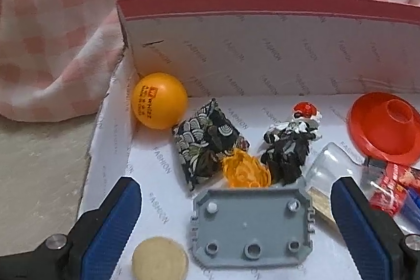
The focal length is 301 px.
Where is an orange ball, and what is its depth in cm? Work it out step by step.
Pixel: (160, 100)
Edges: (146, 126), (172, 75)
Span in the image = sqrt((172 - 146)^2 + (126 - 75)^2) = 57 px
True span ≈ 3.8 cm
Distance = focal length * true span / span in the image = 301 * 3.8 / 57 = 20.1 cm
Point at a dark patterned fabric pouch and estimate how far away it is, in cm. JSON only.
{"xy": [207, 144], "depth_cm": 17.2}
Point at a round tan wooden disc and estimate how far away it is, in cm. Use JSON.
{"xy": [160, 262], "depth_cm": 14.1}
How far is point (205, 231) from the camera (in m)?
0.155
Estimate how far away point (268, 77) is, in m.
0.227
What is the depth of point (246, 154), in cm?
17.3
